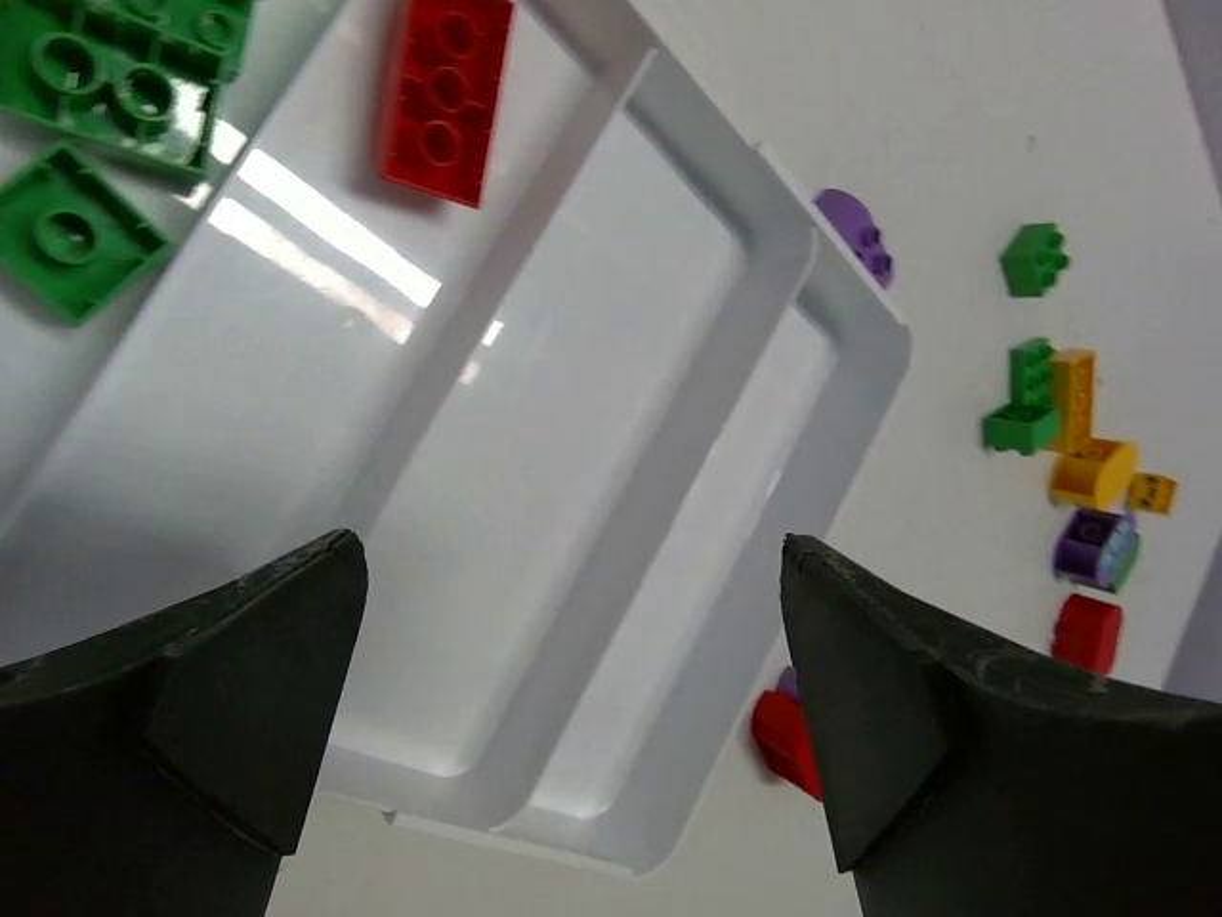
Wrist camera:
Would shoving the green brick seen at (1016, 428) rightward bring it closer to the middle of the picture?
Answer:
no
If the photo is rotated 90 degrees clockwise, which ends up farther right: the green brick seen at (1016, 428) or the red lego seen at (447, 42)?
Answer:
the red lego
Two claims: the green brick seen at (1016, 428) is to the left of the red lego seen at (447, 42), or the green brick seen at (1016, 428) is to the right of the red lego seen at (447, 42), from the camera's view. Which direction appears in the false claim: left or right?
Answer:
left
Split the photo with one vertical cut so the red lego seen at (447, 42) and the purple lego seen at (842, 209) land in different parts: is the red lego seen at (447, 42) in the left or right part?
Answer:
left
